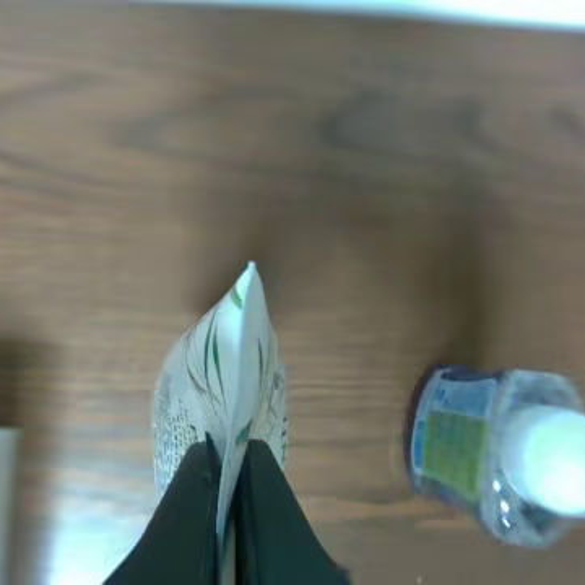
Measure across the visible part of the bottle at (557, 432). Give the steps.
True size ≈ 7.2 cm
Edge pixels: (557, 376), (557, 538)
Apparent size = 538 - 376 = 162 px
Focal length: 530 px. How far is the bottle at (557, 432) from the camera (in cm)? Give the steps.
Distance from the camera = focal length · true size / apparent size = 530 · 7.2 / 162 = 23.6 cm
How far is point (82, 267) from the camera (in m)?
0.337
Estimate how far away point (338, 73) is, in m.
0.366
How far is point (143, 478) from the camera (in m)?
0.319
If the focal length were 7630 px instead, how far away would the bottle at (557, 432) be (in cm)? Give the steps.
Distance from the camera = focal length · true size / apparent size = 7630 · 7.2 / 162 = 339.1 cm
